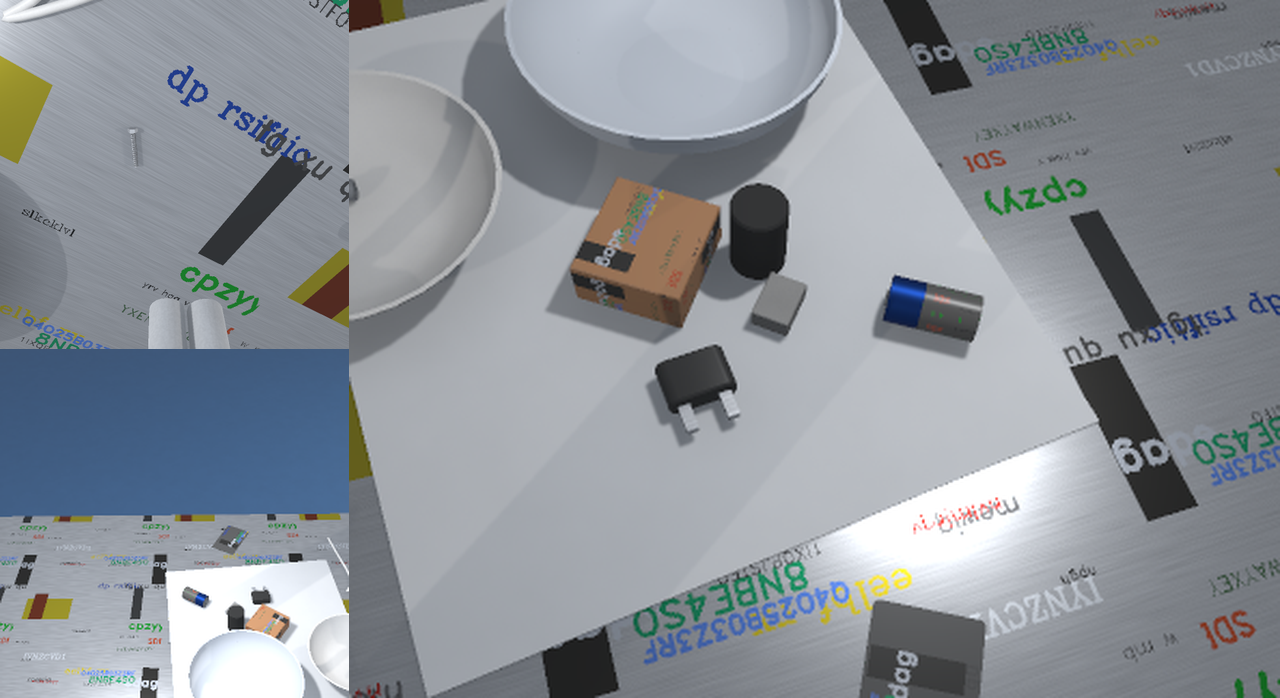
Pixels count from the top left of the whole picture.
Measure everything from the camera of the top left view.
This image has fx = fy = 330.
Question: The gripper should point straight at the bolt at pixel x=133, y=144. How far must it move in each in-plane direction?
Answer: Slide 22 mm to the left and 14 mm up.

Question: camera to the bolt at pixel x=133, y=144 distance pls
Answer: 183 mm or so.

